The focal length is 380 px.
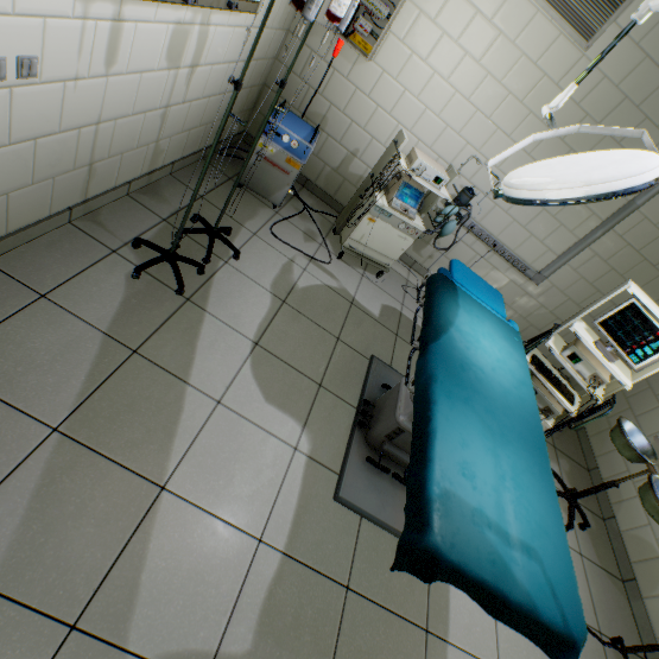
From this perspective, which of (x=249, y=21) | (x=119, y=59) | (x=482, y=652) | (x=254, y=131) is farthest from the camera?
(x=254, y=131)

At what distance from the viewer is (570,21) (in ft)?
9.06

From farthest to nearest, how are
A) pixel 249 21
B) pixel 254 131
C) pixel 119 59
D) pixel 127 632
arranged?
pixel 254 131, pixel 249 21, pixel 119 59, pixel 127 632

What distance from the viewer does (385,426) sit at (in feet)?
7.55

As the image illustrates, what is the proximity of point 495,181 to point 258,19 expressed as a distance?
226 cm

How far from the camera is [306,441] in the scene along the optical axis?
2.25 meters

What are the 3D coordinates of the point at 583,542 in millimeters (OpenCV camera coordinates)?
(2083, 1733, 3080)

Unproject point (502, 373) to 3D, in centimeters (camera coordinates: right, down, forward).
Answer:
(98, 25, 212)

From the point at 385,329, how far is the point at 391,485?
1394 mm

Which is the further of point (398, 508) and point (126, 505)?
point (398, 508)

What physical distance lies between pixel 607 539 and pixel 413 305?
2.66m

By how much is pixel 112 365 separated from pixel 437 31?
3.47 meters

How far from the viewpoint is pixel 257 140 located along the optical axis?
223 centimetres

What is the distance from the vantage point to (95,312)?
2.02 m

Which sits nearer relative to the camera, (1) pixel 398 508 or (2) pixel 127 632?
(2) pixel 127 632

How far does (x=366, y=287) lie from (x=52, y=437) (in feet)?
8.55

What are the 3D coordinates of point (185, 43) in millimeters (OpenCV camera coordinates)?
(-818, -1641, 2157)

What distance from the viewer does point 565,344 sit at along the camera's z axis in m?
3.02

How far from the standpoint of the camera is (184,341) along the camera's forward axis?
2.21 m

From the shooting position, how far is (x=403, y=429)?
2.24 metres

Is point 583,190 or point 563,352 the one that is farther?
point 563,352

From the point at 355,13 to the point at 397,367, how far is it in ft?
9.71

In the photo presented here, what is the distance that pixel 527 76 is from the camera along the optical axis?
3.04 meters
